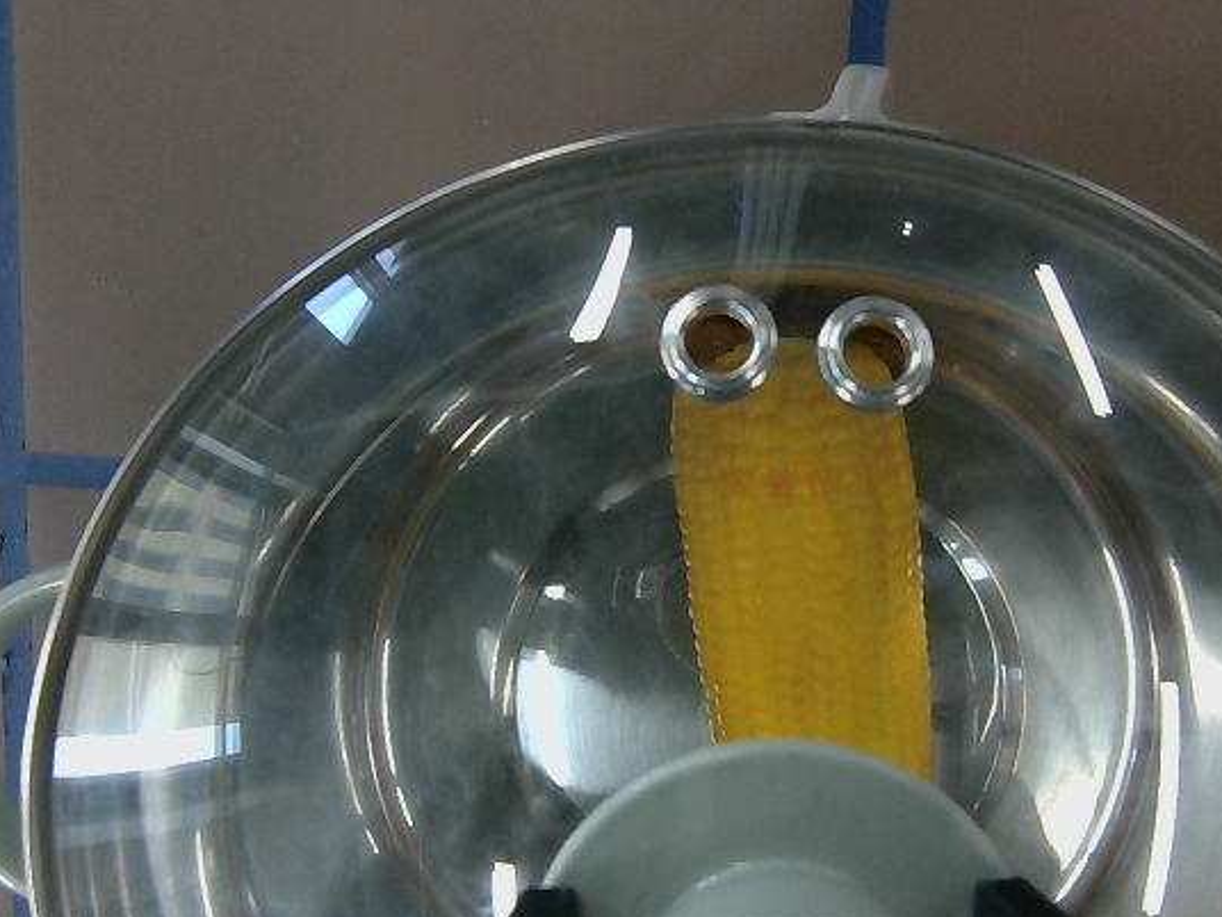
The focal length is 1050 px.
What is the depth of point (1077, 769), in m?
0.27
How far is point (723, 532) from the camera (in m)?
0.21
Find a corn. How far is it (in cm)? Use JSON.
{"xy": [794, 482], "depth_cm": 20.6}
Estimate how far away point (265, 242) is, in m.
0.29
